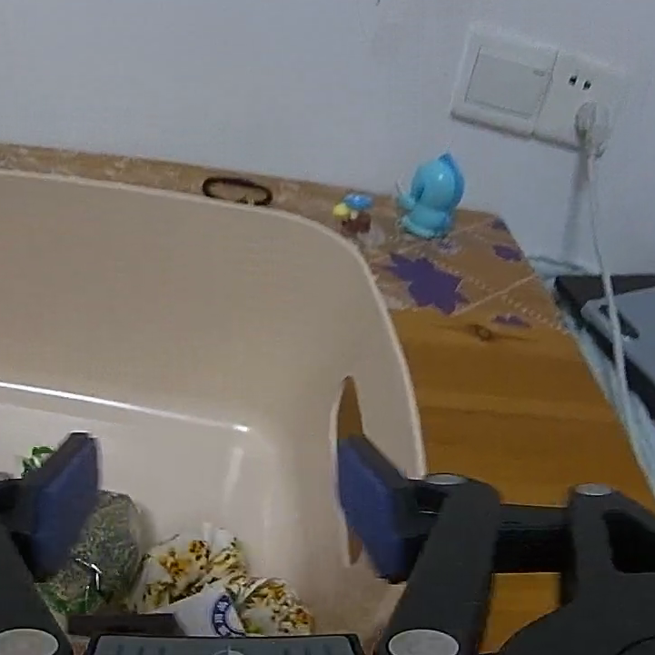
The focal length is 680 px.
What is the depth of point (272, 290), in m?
0.294
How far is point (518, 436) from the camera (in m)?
0.362
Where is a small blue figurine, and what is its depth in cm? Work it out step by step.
Location: (436, 189)
Opposite edges: (417, 235), (444, 154)
Size in pixels = sqrt((444 - 417)**2 + (235 - 154)**2) = 85 px
Real size ~ 7.2 cm
Depth = focal length * real size / size in pixels = 680 * 7.2 / 85 = 57.6 cm
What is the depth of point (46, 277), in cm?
30.2
